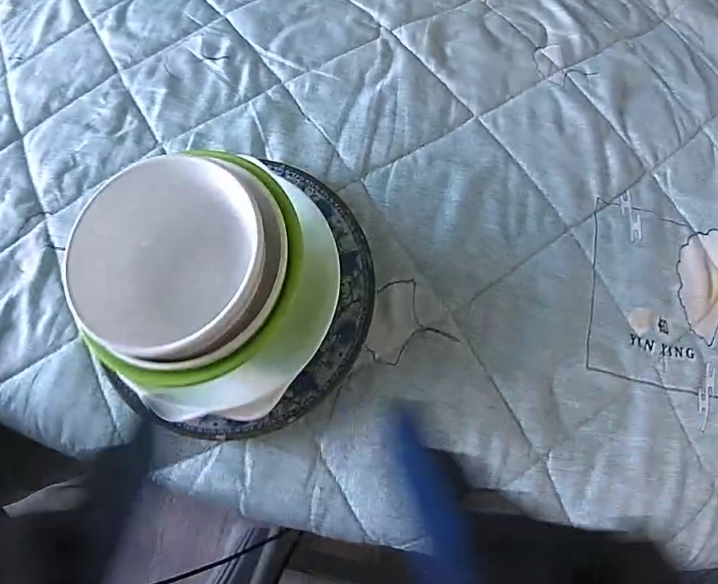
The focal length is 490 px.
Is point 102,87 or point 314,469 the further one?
point 102,87

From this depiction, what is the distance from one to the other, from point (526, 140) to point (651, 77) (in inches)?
6.74

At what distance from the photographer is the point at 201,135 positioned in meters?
0.331

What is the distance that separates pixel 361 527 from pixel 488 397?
0.104 meters

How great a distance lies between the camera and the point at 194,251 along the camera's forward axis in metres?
0.229

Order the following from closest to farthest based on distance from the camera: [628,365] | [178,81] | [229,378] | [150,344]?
[150,344], [229,378], [628,365], [178,81]

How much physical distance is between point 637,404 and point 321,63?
0.335 m

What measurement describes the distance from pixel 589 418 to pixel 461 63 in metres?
0.275

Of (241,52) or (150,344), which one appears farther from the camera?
(241,52)

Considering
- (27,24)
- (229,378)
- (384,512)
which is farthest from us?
(27,24)

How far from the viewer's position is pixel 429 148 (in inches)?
12.94

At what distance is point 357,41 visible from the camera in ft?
1.184

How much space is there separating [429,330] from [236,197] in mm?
139

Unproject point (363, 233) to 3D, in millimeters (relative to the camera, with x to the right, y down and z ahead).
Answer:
(3, -35, 293)

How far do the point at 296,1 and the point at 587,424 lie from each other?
1.322 feet

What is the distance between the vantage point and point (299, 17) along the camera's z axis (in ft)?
1.217

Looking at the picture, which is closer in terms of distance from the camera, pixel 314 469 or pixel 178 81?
pixel 314 469

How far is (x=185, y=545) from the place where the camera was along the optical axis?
2.257 ft

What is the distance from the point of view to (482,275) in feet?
0.985

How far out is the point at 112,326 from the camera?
204mm

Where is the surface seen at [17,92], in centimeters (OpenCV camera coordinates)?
(-31.7, -19.2, 35.1)

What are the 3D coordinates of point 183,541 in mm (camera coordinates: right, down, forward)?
(-272, 415, 690)

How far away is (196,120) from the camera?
1.103 feet
